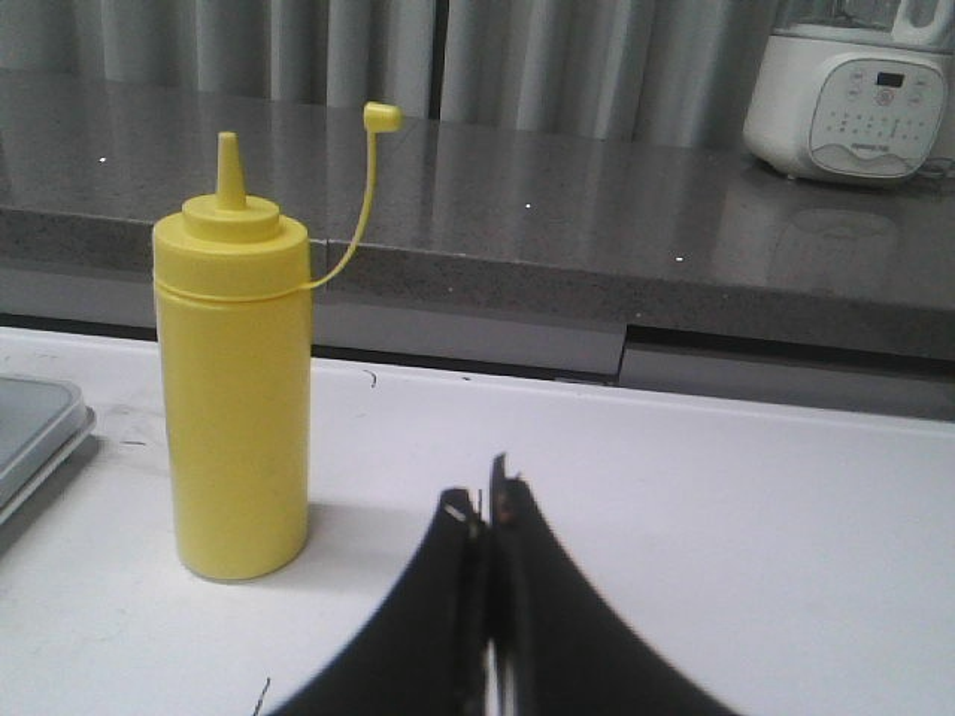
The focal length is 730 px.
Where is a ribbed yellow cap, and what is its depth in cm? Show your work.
Position in the image: (230, 246)
Edges: (160, 284), (272, 201)
Apparent size = √((272 - 160)² + (284 - 201)²) = 139 px
Actual size ≈ 5.6 cm
Distance from the camera = focal length × actual size / apparent size = 730 × 5.6 / 139 = 29.4 cm
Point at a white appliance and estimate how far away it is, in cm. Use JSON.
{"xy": [846, 108], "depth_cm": 80.0}
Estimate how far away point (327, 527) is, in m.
0.389
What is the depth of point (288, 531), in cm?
35.2
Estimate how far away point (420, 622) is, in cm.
7.6
